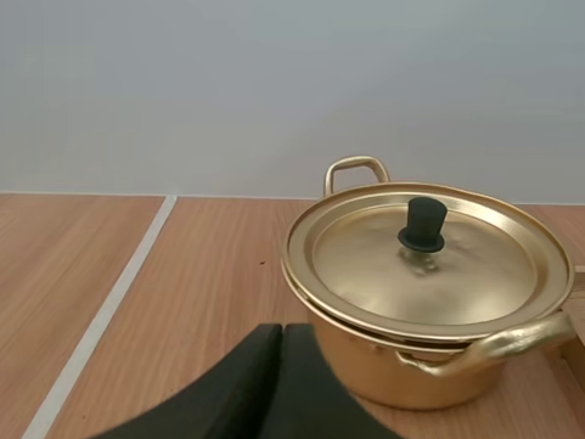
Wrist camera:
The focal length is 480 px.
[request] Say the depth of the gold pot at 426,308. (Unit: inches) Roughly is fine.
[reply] 9 in
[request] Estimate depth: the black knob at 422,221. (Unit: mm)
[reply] 266 mm
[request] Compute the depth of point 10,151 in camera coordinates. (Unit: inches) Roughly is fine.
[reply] 20 in
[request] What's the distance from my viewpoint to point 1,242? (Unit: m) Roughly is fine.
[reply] 0.44 m
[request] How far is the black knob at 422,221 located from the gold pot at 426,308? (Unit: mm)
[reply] 54 mm
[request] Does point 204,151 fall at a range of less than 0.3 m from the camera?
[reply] no
